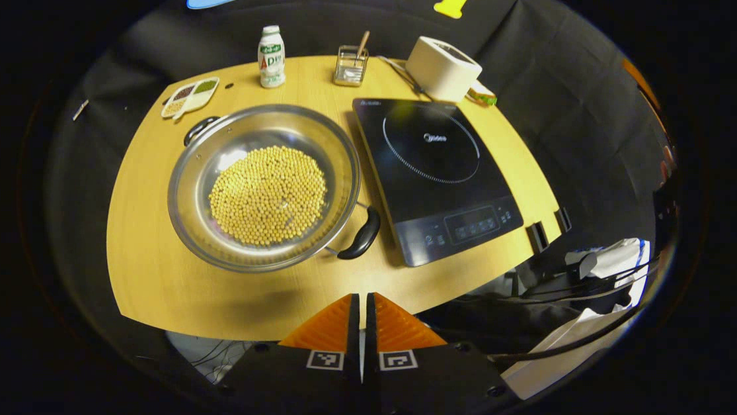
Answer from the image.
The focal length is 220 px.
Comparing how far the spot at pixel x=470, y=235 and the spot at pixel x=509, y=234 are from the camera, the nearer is the spot at pixel x=470, y=235.
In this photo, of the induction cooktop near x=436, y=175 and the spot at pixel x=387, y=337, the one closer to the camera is the spot at pixel x=387, y=337.
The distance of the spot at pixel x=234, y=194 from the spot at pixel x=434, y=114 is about 41.9 cm.
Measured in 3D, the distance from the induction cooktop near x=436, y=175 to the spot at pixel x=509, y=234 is 23.2 cm.
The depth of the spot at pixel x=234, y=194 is 27.8 cm.
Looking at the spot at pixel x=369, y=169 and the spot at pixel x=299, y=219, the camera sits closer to the spot at pixel x=299, y=219.
